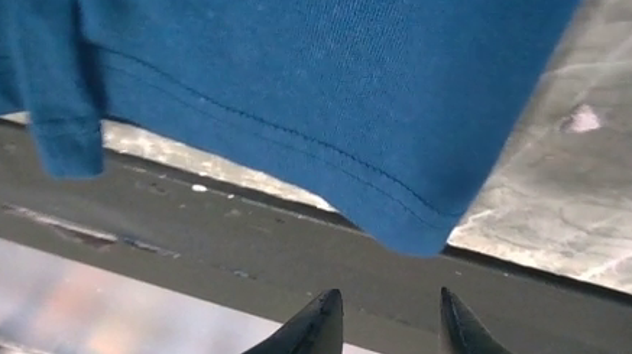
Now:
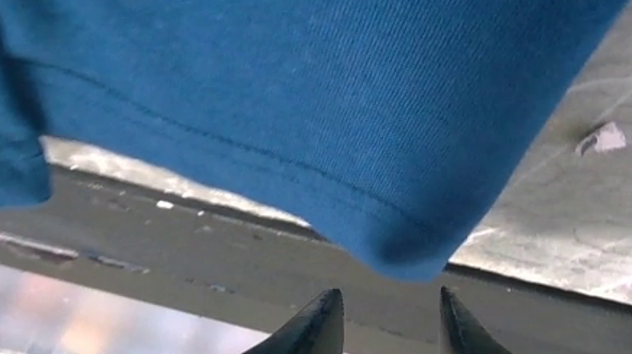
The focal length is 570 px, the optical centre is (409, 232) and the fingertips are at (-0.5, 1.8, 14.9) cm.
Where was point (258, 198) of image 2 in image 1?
[283, 176]
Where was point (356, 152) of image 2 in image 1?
[369, 131]
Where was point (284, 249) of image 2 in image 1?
[303, 233]
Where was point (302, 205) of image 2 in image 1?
[322, 183]
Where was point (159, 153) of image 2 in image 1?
[200, 132]
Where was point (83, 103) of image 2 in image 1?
[140, 85]
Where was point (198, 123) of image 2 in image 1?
[236, 103]
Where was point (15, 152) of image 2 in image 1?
[78, 126]
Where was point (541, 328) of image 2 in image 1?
[537, 317]
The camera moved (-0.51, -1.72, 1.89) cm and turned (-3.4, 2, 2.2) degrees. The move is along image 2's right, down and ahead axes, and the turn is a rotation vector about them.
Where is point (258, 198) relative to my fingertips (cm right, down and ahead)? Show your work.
Same point in image 1: (283, 176)
Lens distortion: small
With the camera's turn undone = (283, 176) rotated by (3.4, -2, -2.2) degrees = (258, 146)
Shift in y = 146 - 198 = -52 px
Pixels from centre = 146 - 232 = -86 px
Depth = (focal length * move down - pixels from centre * move ahead) / shift = (570 * (-1.72) - (-86) * 1.89) / (-52) = (-980.4 - (-162.54)) / (-52) = -817.86 / (-52) = 15.7 cm
Right of the camera = (x - centre x) * depth / focal length = (258 - 409) * 15.7 / 570 = -4.2 cm
Down from the camera = (y - centre y) * depth / focal length = (198 - 232) * 15.7 / 570 = -0.9 cm
From the fingertips = (right, down, depth) - fingertips = (-4.2, -0.9, 15.7) - (-0.5, 1.8, 14.9) = (-3.7, -2.7, 0.8) cm
Between the fingers? no
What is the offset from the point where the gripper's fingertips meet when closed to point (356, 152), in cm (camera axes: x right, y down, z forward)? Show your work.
Same point in image 1: (369, 131)
Lens distortion: small
With the camera's turn undone = (369, 131) rotated by (3.4, -2, -2.2) degrees = (344, 97)
Shift in y = 97 - 152 = -55 px
Pixels from centre = 97 - 232 = -135 px
Depth = (focal length * move down - pixels from centre * move ahead) / shift = (570 * (-1.72) - (-135) * 1.89) / (-55) = (-980.4 - (-255.15)) / (-55) = -725.25 / (-55) = 13.2 cm
Right of the camera = (x - centre x) * depth / focal length = (356 - 409) * 13.2 / 570 = -1.2 cm
Down from the camera = (y - centre y) * depth / focal length = (152 - 232) * 13.2 / 570 = -1.9 cm
From the fingertips = (right, down, depth) - fingertips = (-1.2, -1.9, 13.2) - (-0.5, 1.8, 14.9) = (-0.7, -3.7, -1.7) cm
Between the fingers? no
